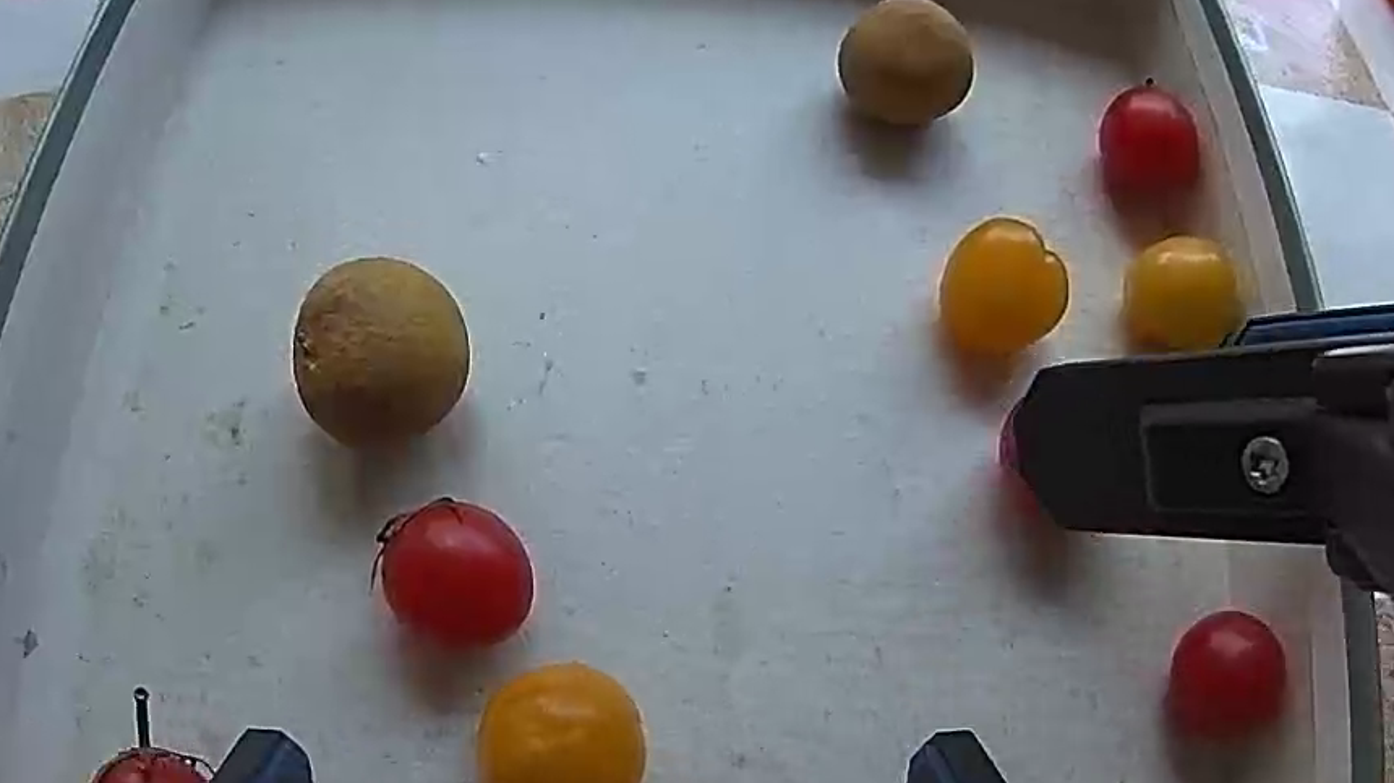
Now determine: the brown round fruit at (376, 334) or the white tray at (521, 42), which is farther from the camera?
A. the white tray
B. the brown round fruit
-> A.
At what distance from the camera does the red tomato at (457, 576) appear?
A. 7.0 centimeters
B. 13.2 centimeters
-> B.
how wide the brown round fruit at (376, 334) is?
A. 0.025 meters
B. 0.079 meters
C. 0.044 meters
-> A.
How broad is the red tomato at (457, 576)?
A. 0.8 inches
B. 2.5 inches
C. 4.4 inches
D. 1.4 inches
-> A.
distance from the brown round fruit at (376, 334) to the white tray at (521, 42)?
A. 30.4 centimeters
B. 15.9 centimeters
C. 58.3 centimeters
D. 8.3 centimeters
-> D.
